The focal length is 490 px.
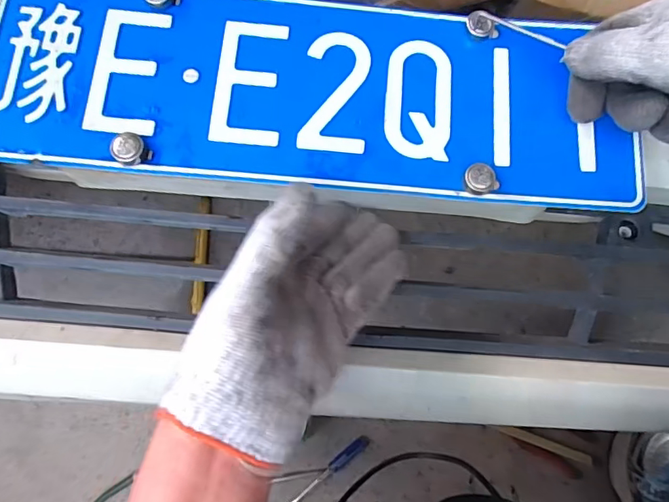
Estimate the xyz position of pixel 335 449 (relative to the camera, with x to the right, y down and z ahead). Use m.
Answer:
(0.003, 0.262, 0.667)

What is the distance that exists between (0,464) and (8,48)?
0.636 m

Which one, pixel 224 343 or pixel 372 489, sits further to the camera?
pixel 372 489

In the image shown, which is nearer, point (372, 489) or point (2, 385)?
point (2, 385)

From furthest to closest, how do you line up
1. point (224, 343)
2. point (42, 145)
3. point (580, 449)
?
point (580, 449)
point (42, 145)
point (224, 343)

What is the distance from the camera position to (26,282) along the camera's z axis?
2.308 ft

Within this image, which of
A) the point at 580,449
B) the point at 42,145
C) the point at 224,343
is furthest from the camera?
the point at 580,449

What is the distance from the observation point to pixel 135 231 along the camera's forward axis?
2.275 ft

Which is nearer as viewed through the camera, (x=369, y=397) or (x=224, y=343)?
(x=224, y=343)

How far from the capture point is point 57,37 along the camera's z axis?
0.331 metres

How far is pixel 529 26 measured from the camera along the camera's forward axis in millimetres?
300

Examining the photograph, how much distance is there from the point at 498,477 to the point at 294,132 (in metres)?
0.549

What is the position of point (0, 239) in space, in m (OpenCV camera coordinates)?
(-0.237, -0.009, 0.363)

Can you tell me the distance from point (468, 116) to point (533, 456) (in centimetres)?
50.4

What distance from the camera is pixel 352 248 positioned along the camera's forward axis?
1.061 ft

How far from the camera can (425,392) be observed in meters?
0.333

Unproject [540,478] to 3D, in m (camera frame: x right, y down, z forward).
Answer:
(0.268, 0.293, 0.639)

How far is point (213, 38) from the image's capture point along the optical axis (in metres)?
0.331

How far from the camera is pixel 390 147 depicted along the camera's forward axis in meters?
0.318

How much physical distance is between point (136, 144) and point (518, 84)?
257 millimetres

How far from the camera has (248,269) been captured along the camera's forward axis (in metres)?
0.237

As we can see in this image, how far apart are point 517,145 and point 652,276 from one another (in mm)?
429

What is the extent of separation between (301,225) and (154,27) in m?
0.194
